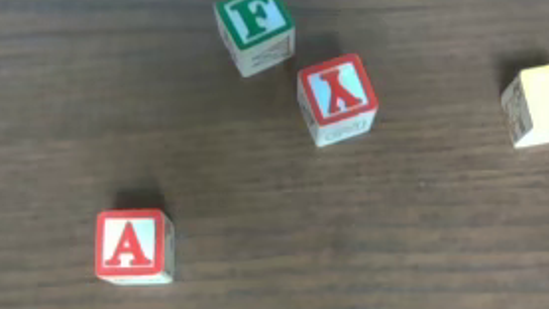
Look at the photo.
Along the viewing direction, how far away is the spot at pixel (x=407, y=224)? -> about 31.6 centimetres
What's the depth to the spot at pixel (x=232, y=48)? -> about 32.2 centimetres
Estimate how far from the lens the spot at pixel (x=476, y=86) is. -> about 33.8 centimetres
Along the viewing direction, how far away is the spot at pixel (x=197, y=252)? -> about 31.4 centimetres
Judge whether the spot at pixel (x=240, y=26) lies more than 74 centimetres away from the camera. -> nope
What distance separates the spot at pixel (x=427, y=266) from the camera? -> about 31.0 centimetres
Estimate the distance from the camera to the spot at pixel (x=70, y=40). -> about 35.0 centimetres
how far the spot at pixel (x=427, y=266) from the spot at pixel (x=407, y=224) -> about 2.3 centimetres
